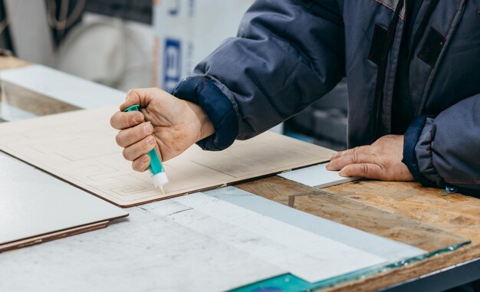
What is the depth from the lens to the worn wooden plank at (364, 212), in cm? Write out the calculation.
Edge pixels: (251, 182), (458, 247)
Real span across the line of sight ≈ 27.3 cm
Apparent span = √((458 - 251)² + (247 - 182)²) = 217 px
Focal length ≈ 1180 px
Depth = focal length × real span / apparent span = 1180 × 27.3 / 217 = 148.5 cm
